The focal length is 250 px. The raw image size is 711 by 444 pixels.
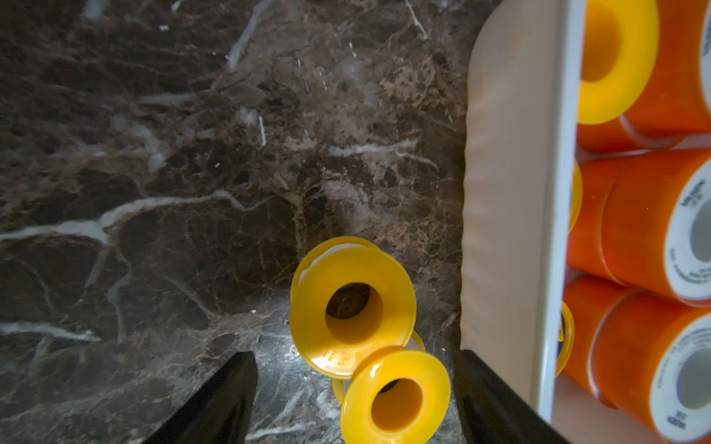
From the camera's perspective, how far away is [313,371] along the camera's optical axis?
0.450 feet

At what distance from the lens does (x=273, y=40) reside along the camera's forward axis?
0.373ft

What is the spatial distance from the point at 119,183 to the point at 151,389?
0.093 metres

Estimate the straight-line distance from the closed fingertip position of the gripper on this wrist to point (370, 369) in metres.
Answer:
0.023

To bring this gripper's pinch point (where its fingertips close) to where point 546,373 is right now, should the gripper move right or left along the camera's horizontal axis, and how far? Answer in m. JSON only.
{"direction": "right", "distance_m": 0.066}

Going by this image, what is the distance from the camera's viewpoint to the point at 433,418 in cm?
12.7

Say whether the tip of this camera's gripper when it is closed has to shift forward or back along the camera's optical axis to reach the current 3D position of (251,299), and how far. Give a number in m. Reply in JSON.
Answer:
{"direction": "forward", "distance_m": 0.030}

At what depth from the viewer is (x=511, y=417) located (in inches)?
2.47

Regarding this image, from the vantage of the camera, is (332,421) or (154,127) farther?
(332,421)

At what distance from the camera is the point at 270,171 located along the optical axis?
0.120m

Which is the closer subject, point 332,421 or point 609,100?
point 609,100

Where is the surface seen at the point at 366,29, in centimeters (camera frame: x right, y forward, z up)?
(0.7, 12.2, 8.8)

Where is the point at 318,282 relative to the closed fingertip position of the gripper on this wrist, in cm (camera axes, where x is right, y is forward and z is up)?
(-1.5, 1.1, 2.6)

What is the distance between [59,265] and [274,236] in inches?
3.52

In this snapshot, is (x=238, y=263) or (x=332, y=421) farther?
(x=332, y=421)

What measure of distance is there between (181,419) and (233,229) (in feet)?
0.238

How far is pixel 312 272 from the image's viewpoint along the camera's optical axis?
10.5 centimetres

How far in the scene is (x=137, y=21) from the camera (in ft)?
0.336

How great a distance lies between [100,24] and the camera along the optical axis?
0.100 meters

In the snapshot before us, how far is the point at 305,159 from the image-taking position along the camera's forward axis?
123 mm

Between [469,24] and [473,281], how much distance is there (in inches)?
5.03

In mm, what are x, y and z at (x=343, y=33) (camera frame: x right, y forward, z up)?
(-4, 120, 84)

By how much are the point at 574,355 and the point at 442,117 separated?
14.6 centimetres

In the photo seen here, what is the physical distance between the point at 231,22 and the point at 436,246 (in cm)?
14.3

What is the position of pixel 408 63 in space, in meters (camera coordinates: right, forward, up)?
(0.029, 0.128, 0.076)
